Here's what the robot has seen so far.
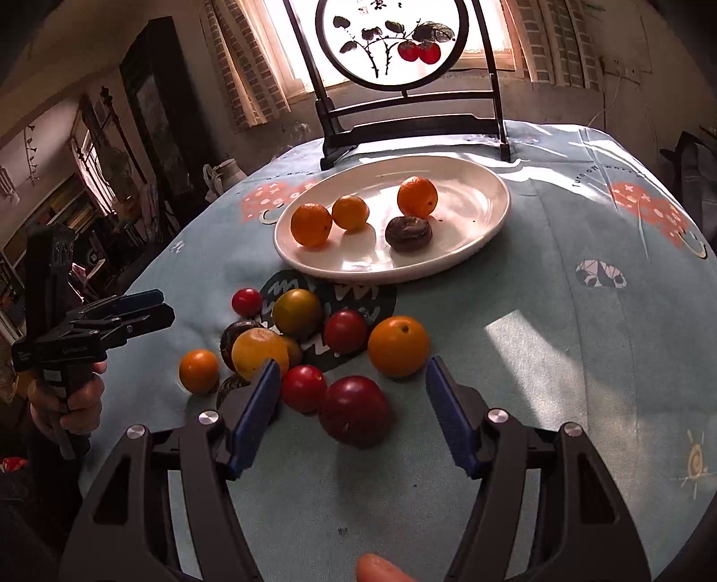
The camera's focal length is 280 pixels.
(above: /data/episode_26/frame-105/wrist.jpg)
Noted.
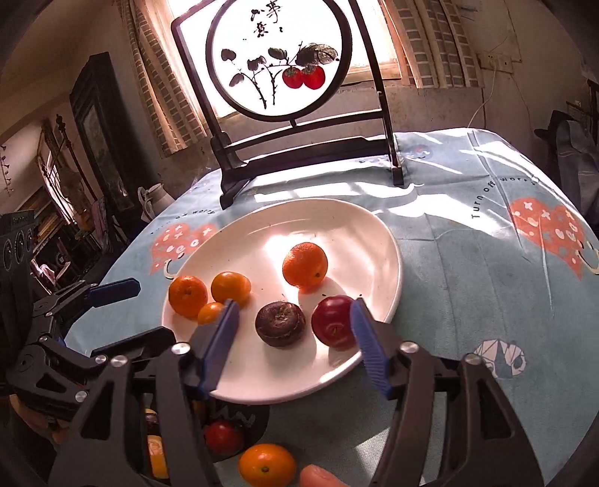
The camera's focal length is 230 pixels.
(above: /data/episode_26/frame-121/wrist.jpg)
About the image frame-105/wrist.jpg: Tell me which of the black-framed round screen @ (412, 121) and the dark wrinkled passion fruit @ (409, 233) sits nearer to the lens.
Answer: Should be the dark wrinkled passion fruit.
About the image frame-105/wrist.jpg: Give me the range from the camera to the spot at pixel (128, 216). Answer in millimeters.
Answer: The spot at pixel (128, 216) sits about 2036 millimetres away.
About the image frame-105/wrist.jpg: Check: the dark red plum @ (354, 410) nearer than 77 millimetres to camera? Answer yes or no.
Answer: no
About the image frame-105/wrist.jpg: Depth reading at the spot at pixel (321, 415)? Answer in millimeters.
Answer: It's about 139 millimetres away.
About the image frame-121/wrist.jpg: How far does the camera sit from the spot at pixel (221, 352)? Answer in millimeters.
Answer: It's roughly 83 millimetres from the lens.
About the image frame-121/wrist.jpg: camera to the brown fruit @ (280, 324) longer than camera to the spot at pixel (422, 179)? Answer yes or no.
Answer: no
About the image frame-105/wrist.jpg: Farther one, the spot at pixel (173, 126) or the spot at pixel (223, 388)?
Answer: The spot at pixel (173, 126) is the farther one.
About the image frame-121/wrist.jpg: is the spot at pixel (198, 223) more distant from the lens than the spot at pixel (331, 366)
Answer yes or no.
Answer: yes
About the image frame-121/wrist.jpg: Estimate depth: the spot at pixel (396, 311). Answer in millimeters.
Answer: 175 millimetres from the camera.
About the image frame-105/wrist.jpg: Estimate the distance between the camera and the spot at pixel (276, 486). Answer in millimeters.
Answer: Looks like 133 millimetres.
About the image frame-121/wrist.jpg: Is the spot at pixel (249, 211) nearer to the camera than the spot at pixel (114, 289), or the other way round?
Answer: Should be the spot at pixel (114, 289).
